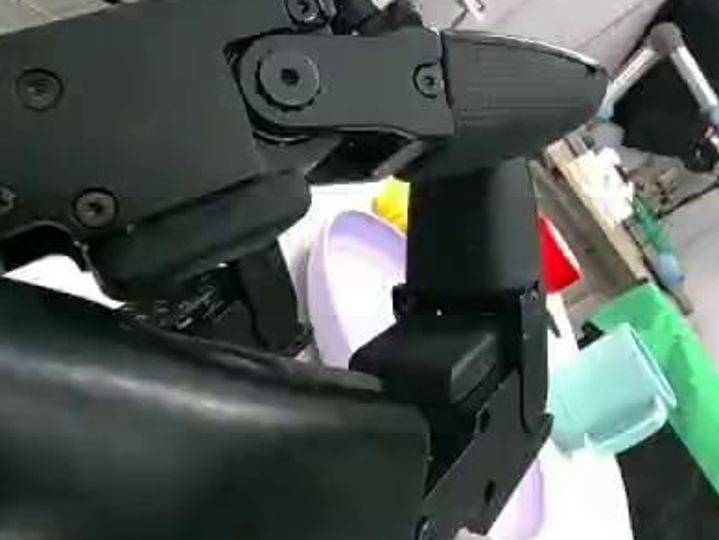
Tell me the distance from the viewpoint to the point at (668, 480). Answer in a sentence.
The point at (668, 480) has a depth from the camera of 92.1 cm.
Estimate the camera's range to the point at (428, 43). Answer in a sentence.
The camera is separated from the point at (428, 43) by 8.9 cm.
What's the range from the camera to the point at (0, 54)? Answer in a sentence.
The estimated depth of the point at (0, 54) from the camera is 6.8 cm.
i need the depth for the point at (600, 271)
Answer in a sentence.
From the viewpoint of this photo, the point at (600, 271) is 237.9 cm away.
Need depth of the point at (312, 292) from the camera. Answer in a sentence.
Looking through the camera, the point at (312, 292) is about 35.0 cm away.
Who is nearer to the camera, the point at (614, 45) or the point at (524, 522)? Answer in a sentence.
Of the point at (614, 45) and the point at (524, 522), the one in front from the camera's view is the point at (524, 522).
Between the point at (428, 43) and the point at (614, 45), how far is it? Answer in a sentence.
In the real scene, the point at (614, 45) and the point at (428, 43) are separated by 319.5 cm, point to point.
